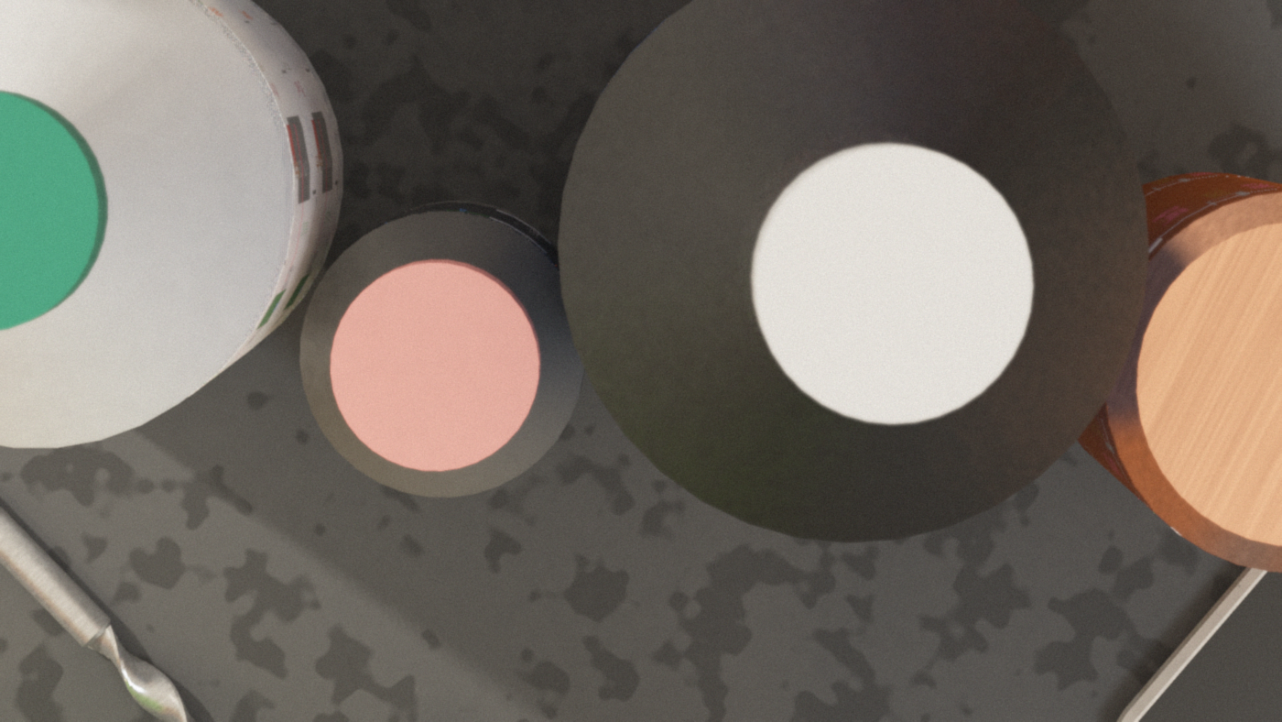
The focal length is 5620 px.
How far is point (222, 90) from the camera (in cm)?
74.9
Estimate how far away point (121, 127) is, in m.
0.724
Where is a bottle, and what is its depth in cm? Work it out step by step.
Position in the image: (442, 350)
Opposite edges: (407, 211), (469, 493)
Size in pixels = √((469 - 407)² + (493 - 211)²) = 289 px
Physical size ≈ 4.3 cm
Distance from the camera = focal length · physical size / size in pixels = 5620 · 4.3 / 289 = 83.6 cm
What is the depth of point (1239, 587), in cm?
90.4
